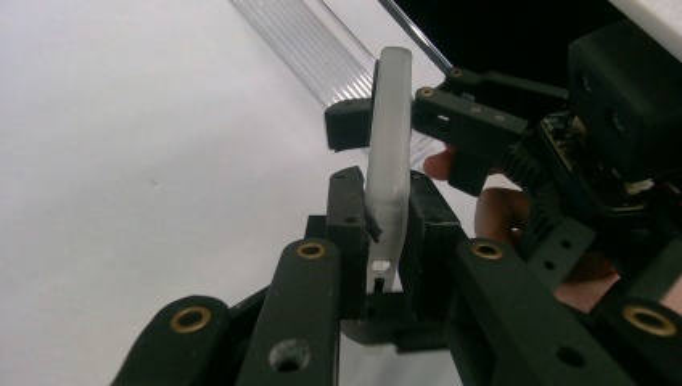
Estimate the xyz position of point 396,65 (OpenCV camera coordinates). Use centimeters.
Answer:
(1.6, -3.8, 10.2)

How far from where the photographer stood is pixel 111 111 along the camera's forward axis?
230 mm

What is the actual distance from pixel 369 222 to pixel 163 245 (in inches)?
6.53

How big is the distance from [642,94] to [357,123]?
0.341 feet

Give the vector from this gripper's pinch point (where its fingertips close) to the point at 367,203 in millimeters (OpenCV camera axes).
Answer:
(-3, 1, -26)

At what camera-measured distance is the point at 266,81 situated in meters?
0.309

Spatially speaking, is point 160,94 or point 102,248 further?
point 160,94

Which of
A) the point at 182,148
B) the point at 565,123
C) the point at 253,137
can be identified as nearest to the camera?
the point at 565,123

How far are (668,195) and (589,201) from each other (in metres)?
0.026

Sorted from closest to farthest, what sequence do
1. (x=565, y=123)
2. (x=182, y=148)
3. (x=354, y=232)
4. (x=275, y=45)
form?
(x=354, y=232), (x=565, y=123), (x=182, y=148), (x=275, y=45)

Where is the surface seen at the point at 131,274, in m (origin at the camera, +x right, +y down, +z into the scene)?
(-0.116, 0.045, 0.192)

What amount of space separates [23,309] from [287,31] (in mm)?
305

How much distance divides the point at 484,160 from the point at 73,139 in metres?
0.234

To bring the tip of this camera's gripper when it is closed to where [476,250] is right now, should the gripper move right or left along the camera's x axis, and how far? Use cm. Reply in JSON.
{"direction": "right", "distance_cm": 1.8}

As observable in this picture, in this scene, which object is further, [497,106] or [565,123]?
[497,106]

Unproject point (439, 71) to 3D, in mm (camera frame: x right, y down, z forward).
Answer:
(133, -164, 469)

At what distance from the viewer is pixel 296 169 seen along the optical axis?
0.280 metres

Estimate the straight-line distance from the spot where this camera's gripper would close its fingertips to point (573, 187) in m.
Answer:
0.072

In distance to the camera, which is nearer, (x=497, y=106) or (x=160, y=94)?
(x=497, y=106)

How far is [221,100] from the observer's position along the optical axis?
0.276 meters

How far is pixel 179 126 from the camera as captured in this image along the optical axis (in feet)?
0.816

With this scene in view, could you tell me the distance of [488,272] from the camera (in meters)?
0.065

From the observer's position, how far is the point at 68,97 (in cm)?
22.0

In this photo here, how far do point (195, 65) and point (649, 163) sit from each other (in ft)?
0.952

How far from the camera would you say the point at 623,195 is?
11.5cm

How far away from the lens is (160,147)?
234 mm

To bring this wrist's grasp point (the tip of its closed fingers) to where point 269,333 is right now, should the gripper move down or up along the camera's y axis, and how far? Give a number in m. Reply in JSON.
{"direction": "down", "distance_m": 0.019}
